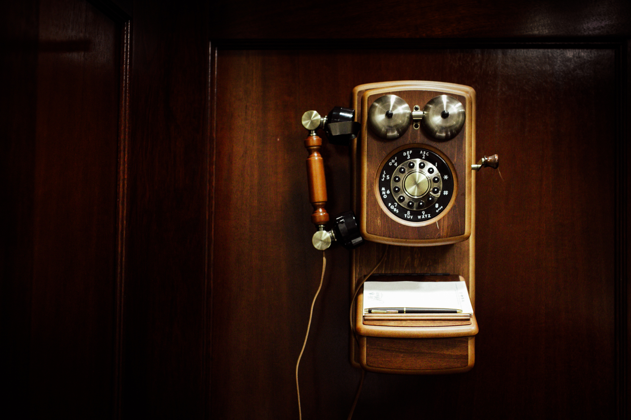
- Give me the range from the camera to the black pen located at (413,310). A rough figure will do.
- Approximately 60cm.
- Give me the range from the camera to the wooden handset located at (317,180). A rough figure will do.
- Approximately 64cm.
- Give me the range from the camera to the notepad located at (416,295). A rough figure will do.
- Approximately 62cm.
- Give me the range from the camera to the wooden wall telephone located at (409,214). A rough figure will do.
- Approximately 62cm.
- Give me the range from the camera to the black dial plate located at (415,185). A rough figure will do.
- Approximately 61cm.
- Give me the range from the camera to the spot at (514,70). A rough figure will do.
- Approximately 73cm.
